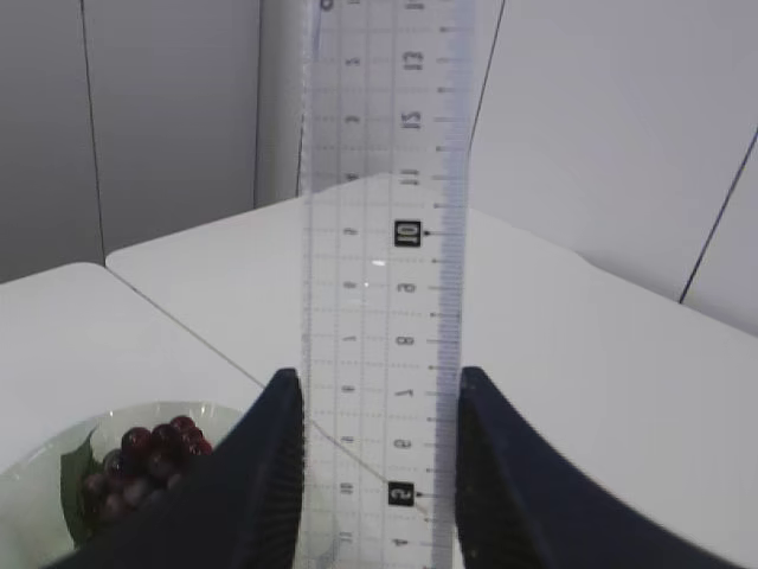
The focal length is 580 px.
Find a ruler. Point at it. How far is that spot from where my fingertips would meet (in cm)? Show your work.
Where the fingertips would meet: at (376, 384), depth ≈ 12.1 cm
Ruler: at (387, 62), depth ≈ 10.5 cm
Ahead = object depth - fingertip depth = 10.5 - 12.1 = -1.6 cm
Right of the fingertips ≈ 0.2 cm
Down from the fingertips ≈ -6.2 cm
Distance = sqrt(ahead^2 + right^2 + down^2) = sqrt((-1.6)^2 + 0.2^2 + (-6.2)^2) = 6.4 cm
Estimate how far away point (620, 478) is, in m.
0.545
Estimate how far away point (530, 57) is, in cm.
92.2
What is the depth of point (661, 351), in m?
0.751
